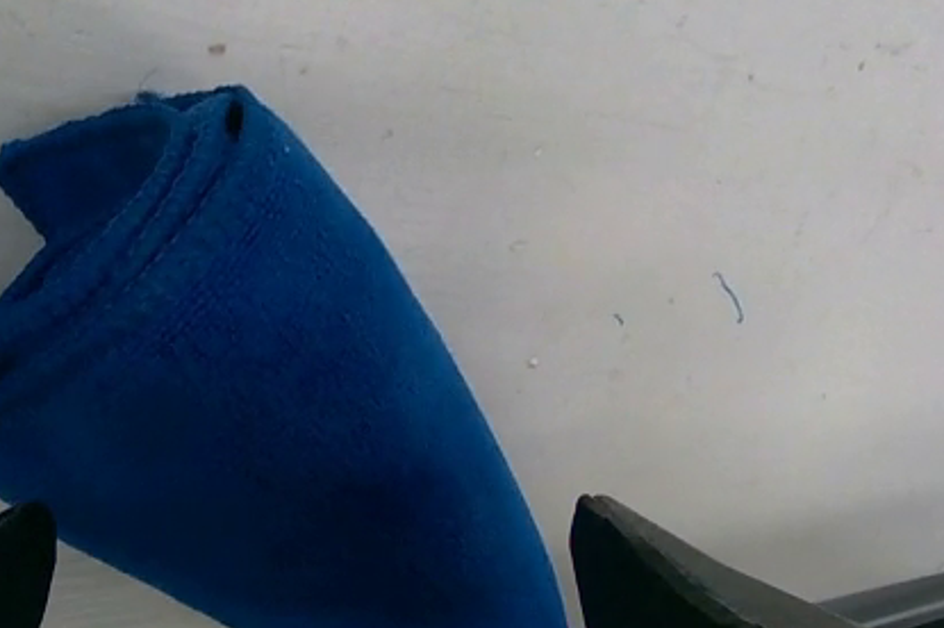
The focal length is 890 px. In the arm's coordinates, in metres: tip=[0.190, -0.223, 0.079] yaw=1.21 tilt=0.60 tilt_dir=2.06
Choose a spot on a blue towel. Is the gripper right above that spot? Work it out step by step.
Blue towel: at (214, 374)
Spot straight below the gripper: (311, 507)
Error right in the image ≈ -0.014 m
Error up in the image ≈ 0.026 m
Image right, in the arm's axes = (cos(yaw), sin(yaw)) = (cos(1.21), sin(1.21)) = (0.353, 0.936)
Image up, in the arm's axes = (-sin(yaw), cos(yaw)) = (-0.936, 0.353)
Move = error right × image right + error up × image up = -0.014 × (0.353, 0.936) + 0.026 × (-0.936, 0.353) = (-0.029, -0.004) m
Target = tip + move = (0.190, -0.223) + (-0.029, -0.004) = (0.161, -0.227) m
Length of the move = √((-0.029)² + (-0.004)²) = 0.029 m
Lined up (within 0.02 m)? 0.029 ≥ 0.02, so no
